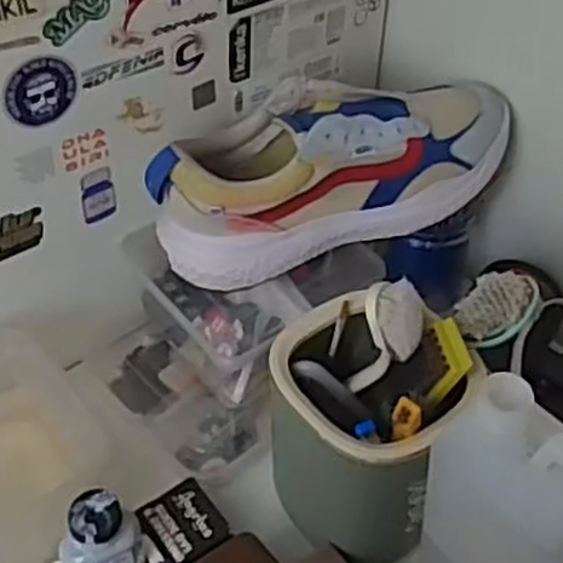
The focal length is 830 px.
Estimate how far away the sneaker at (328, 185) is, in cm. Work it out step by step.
Edges: (155, 222), (510, 104)
Physical size parallel to the image plane ≈ 28.9 cm
Size in the image = √((510 − 155)² + (222 − 104)²) = 374 px
Depth = focal length × physical size / size in the image = 830 × 28.9 / 374 = 64.1 cm
